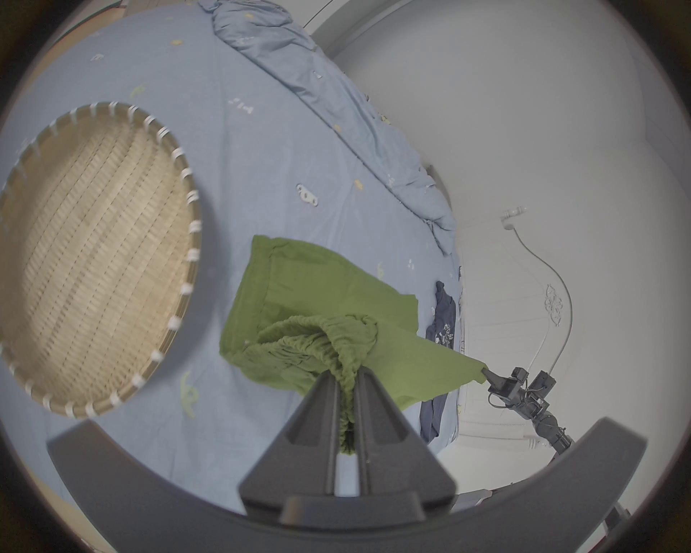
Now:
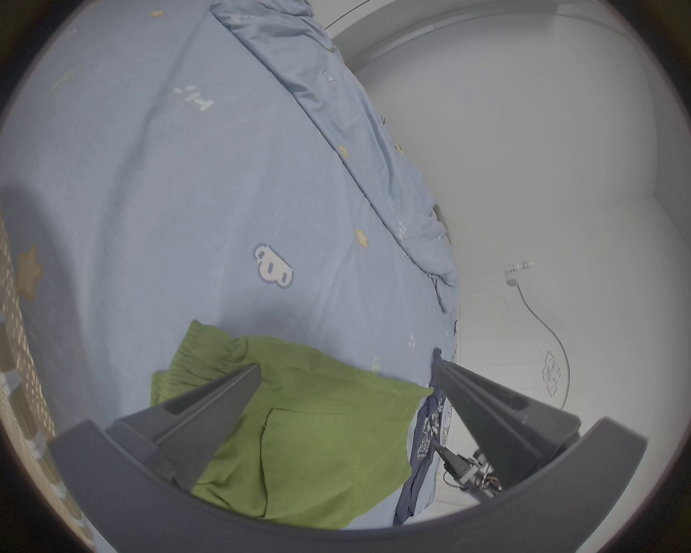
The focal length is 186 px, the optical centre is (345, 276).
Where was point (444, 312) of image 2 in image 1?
[444, 255]
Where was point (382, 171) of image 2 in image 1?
[368, 138]
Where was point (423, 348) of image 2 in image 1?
[424, 276]
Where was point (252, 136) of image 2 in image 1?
[281, 126]
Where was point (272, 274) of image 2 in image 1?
[307, 199]
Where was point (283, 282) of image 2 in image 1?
[313, 203]
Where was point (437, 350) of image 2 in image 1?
[440, 283]
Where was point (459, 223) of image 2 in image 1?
[455, 180]
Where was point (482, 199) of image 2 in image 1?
[473, 154]
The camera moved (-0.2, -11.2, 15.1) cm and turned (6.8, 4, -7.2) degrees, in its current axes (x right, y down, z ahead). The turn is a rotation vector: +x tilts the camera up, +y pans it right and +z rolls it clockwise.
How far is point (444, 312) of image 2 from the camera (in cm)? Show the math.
Match in image 1: (444, 255)
Lens distortion: too large to triangulate
Depth ≈ 84.1 cm
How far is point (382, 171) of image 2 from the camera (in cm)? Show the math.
Match in image 1: (368, 138)
Lens distortion: too large to triangulate
Depth ≈ 40.3 cm
